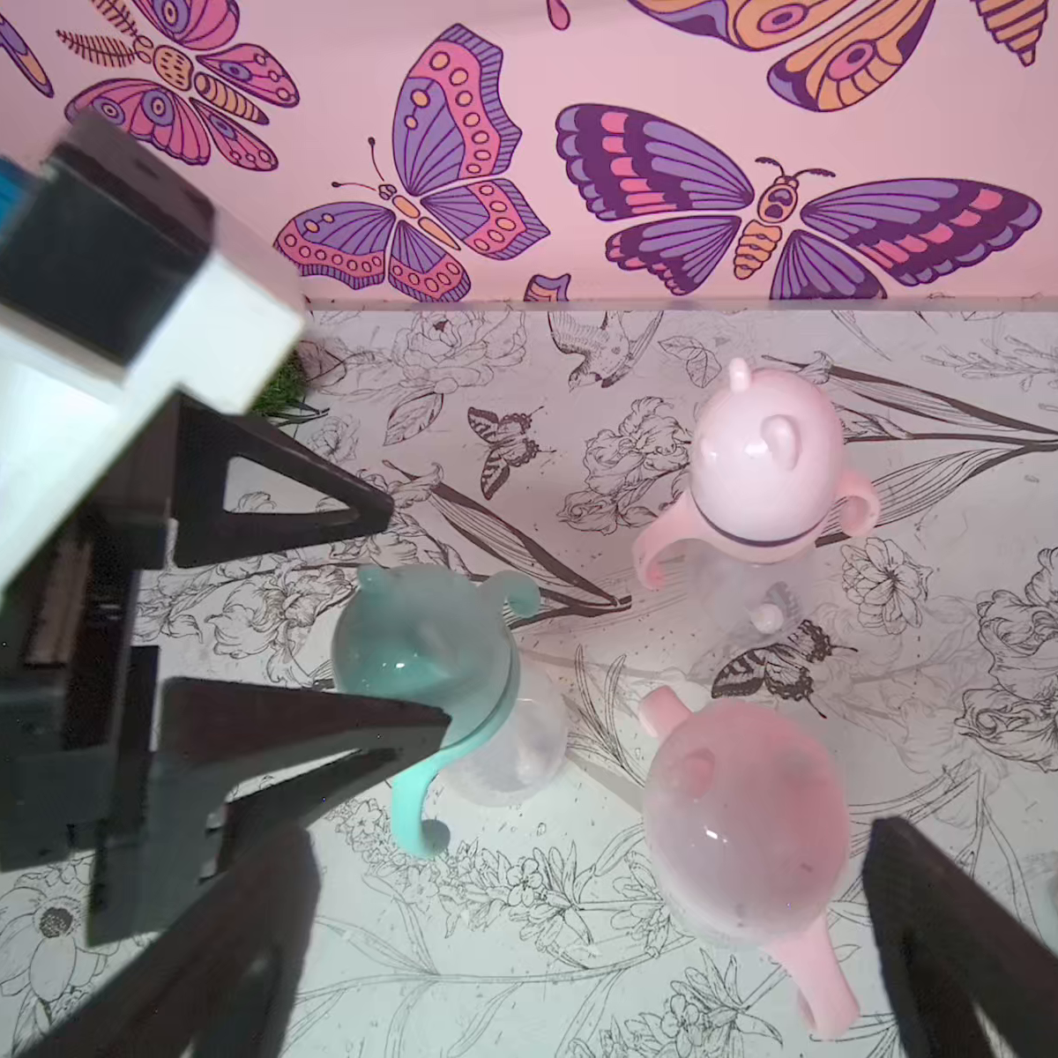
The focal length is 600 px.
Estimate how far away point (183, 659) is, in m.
0.448
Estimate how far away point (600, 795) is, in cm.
35.3
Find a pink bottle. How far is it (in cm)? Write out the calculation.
Pixel: (746, 813)
Endpoints: (652, 867), (845, 858)
Size in pixels = √((845 − 652)² + (867 − 858)²) = 193 px
Actual size ≈ 5.6 cm
Distance = focal length × actual size ÷ size in pixels = 600 × 5.6 ÷ 193 = 17.4 cm
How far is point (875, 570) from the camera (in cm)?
39.6
